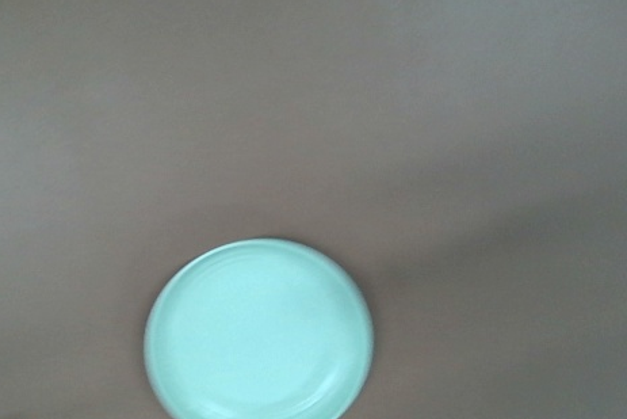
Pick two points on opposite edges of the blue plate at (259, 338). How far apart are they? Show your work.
True size ≈ 20.1 cm
Edge pixels: (145, 344), (371, 344)
Size in the image = 371 − 145 = 226 px
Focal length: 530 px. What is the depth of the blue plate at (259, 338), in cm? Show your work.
Distance from the camera = focal length × true size / size in the image = 530 × 20.1 / 226 = 47.1 cm
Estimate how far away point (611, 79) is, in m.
0.434
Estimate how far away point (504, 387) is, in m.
0.502
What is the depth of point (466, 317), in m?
0.485
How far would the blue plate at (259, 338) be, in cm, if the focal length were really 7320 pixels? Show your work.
Distance from the camera = focal length × true size / size in the image = 7320 × 20.1 / 226 = 651.0 cm
